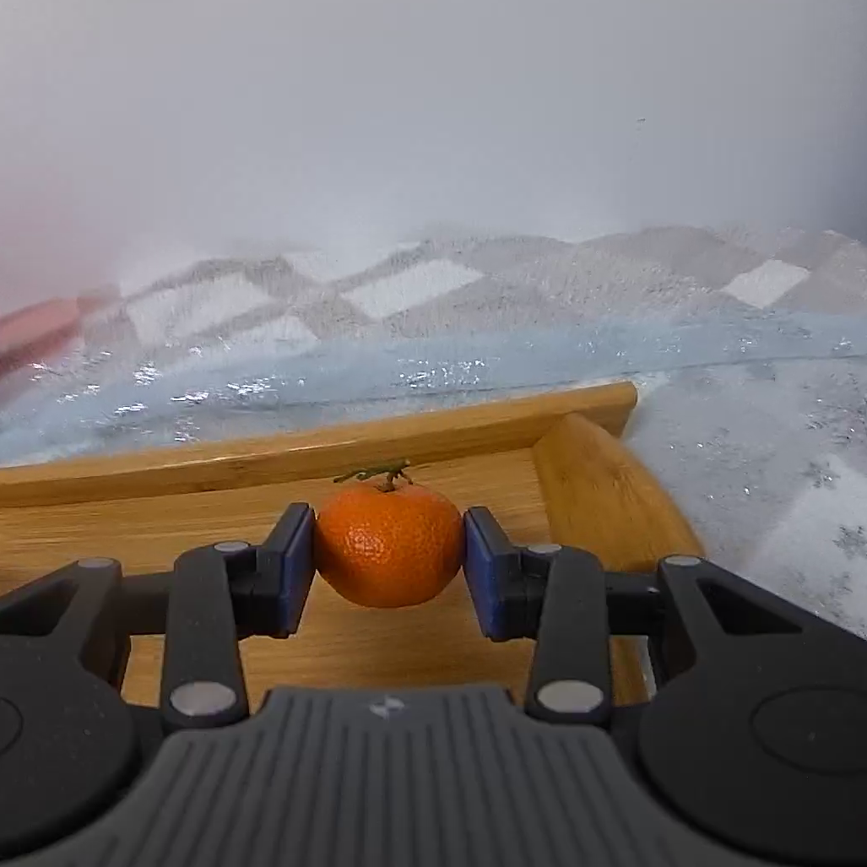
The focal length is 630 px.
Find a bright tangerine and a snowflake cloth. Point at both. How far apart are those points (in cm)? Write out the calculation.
Bright tangerine: pixel (389, 544), depth: about 12.5 cm
Snowflake cloth: pixel (861, 504), depth: about 18.8 cm
Gap across the image: about 18.2 cm
Depth gap = 18.8 - 12.5 = 6.3 cm
Distance = sqrt(gap across the image^2 + depth gap^2) = sqrt(18.2^2 + 6.3^2) = 19.3 cm
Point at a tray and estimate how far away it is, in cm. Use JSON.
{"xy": [262, 452], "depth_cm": 23.7}
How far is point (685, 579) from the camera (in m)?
0.083
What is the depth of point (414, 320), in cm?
35.9
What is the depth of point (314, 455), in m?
0.235
